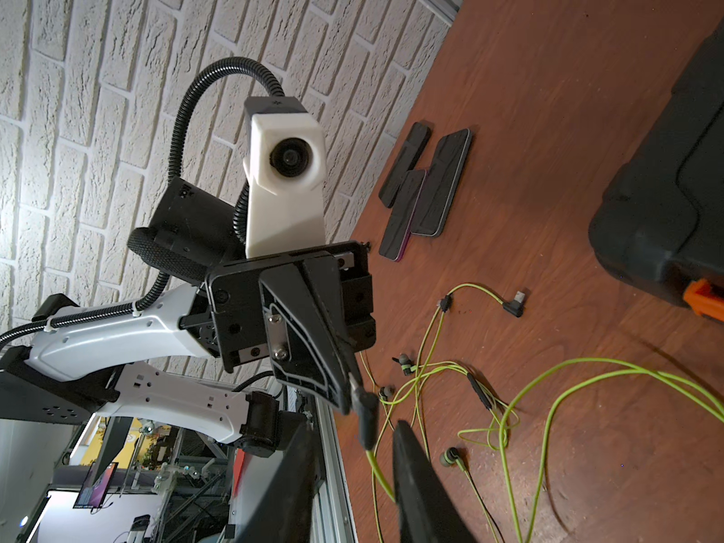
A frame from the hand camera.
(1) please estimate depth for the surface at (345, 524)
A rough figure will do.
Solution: From the viewpoint of this photo, the surface at (345, 524) is 0.43 meters away.
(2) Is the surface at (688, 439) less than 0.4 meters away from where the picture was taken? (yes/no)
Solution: Yes
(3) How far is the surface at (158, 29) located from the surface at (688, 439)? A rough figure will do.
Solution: distance from the surface at (158, 29) to the surface at (688, 439) is roughly 0.79 meters
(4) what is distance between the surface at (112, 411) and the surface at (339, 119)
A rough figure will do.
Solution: The distance separating the surface at (112, 411) and the surface at (339, 119) is roughly 0.61 meters.
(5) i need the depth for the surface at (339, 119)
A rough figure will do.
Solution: The surface at (339, 119) sits 0.64 meters from the camera.
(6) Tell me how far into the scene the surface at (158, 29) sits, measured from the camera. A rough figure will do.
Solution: In this image, the depth of the surface at (158, 29) is roughly 0.51 meters.
